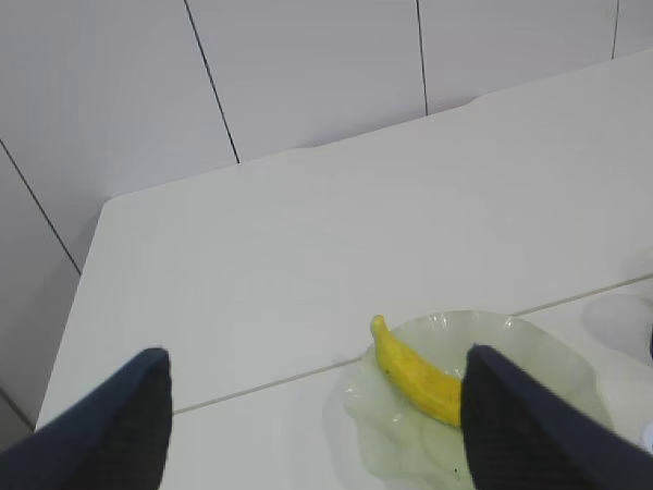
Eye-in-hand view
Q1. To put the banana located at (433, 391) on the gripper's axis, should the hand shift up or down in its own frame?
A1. For pointing at the banana located at (433, 391), the required vertical shift in gripper coordinates is down.

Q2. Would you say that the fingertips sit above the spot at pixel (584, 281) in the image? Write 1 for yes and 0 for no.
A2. 0.

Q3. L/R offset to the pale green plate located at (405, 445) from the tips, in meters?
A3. Relative to the jaws, the side-to-side position of the pale green plate located at (405, 445) is 0.089 meters right.

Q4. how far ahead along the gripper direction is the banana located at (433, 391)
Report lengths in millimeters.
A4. The remaining forward travel before the fingers are even with the banana located at (433, 391) is 325 millimeters.

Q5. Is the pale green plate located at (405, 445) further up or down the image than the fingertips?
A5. In the image, the pale green plate located at (405, 445) appears further down.

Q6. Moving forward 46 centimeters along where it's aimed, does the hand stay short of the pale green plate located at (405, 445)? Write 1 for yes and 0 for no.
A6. 0

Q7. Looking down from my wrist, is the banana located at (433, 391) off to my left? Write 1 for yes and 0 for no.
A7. 0

